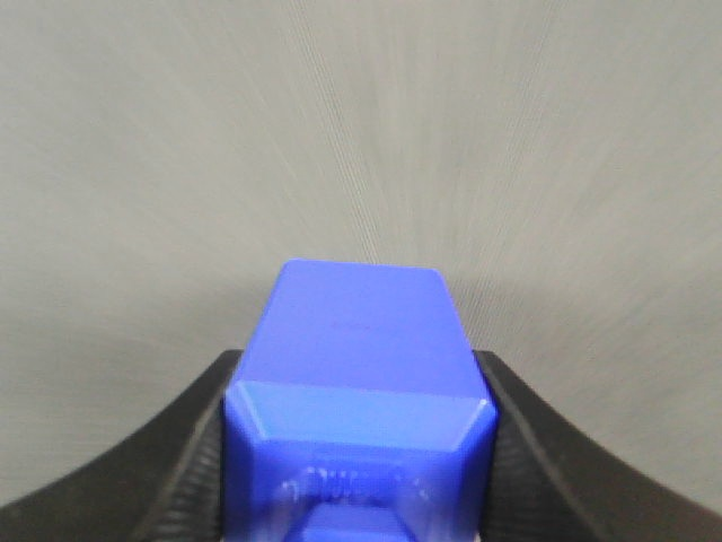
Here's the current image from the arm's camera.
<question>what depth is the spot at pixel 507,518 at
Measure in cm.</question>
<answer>Relative to the camera, the spot at pixel 507,518 sits at a depth of 8.7 centimetres.</answer>
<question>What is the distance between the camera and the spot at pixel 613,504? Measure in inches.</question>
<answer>The spot at pixel 613,504 lies at roughly 2.7 inches from the camera.</answer>
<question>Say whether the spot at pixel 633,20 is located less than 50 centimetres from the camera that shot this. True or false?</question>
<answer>true</answer>
